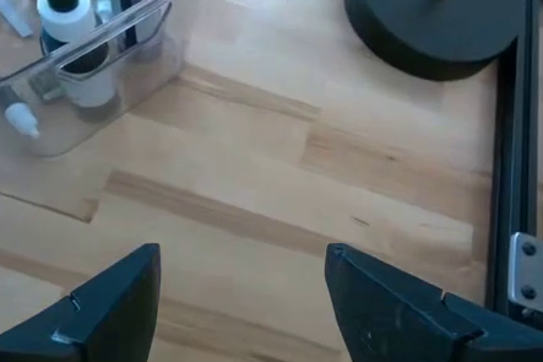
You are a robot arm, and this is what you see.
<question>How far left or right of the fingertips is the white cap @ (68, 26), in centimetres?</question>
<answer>8.7 centimetres to the left</answer>
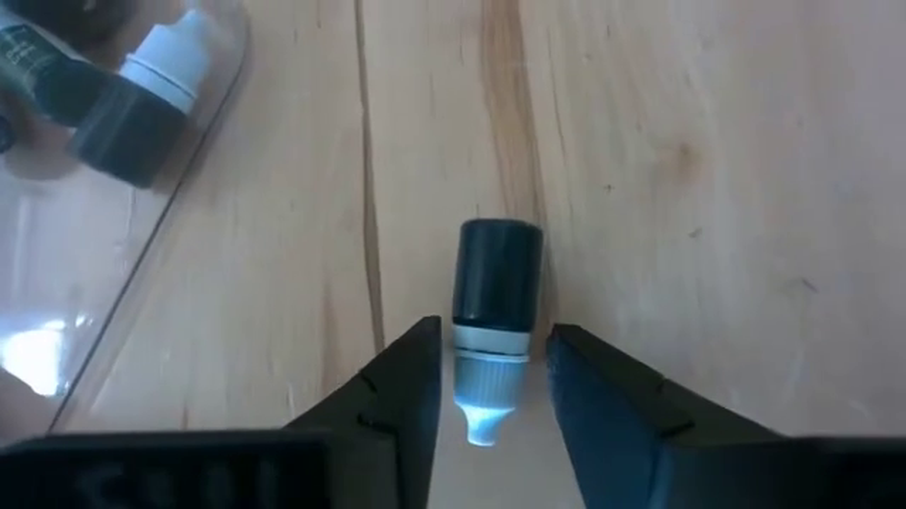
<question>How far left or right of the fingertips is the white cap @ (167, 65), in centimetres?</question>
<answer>8.2 centimetres to the left</answer>
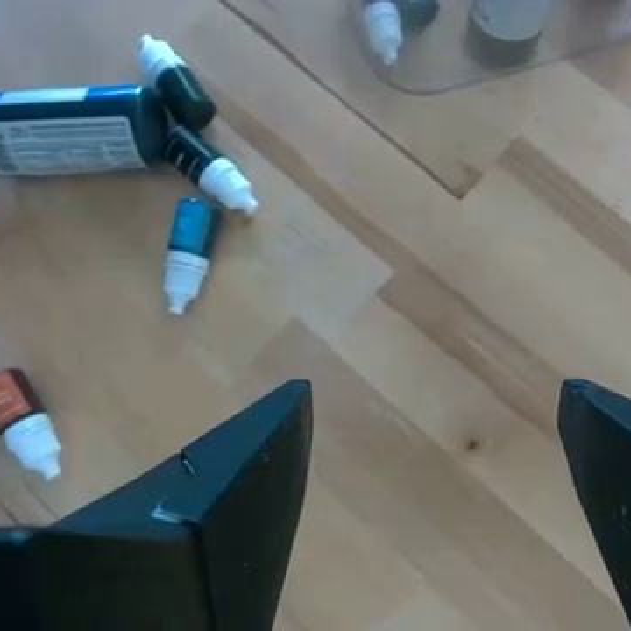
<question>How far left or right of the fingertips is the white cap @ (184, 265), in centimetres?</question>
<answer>9.9 centimetres to the left</answer>
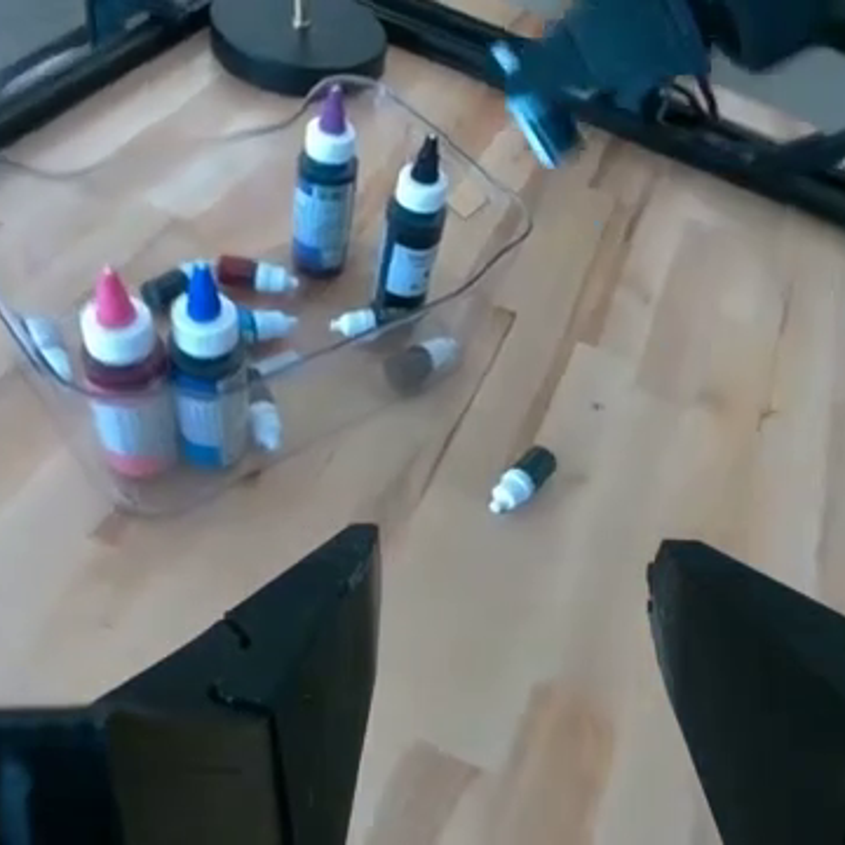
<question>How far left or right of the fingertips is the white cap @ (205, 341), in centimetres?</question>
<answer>11.8 centimetres to the left</answer>
